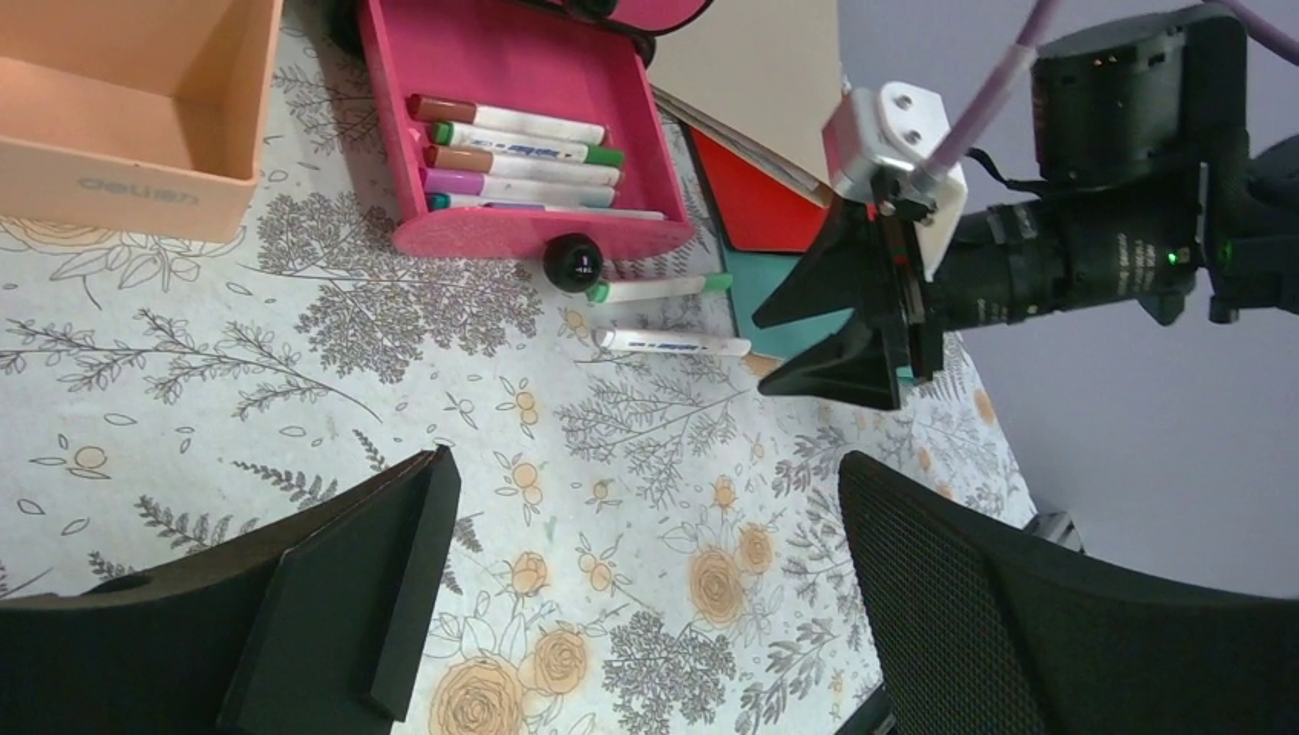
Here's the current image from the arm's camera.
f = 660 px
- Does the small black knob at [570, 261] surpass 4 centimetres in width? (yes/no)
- No.
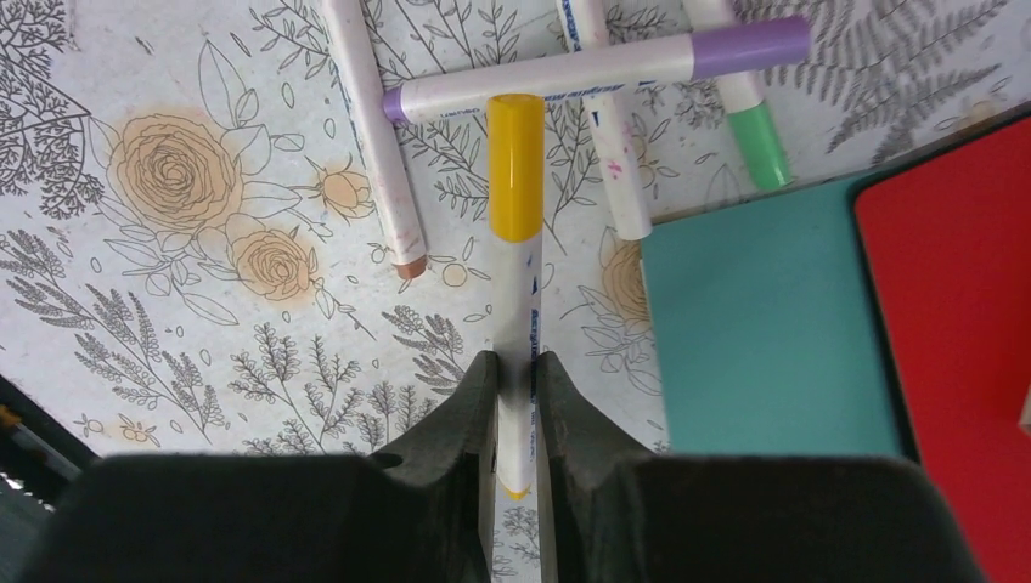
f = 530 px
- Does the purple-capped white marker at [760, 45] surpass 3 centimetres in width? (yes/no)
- No.
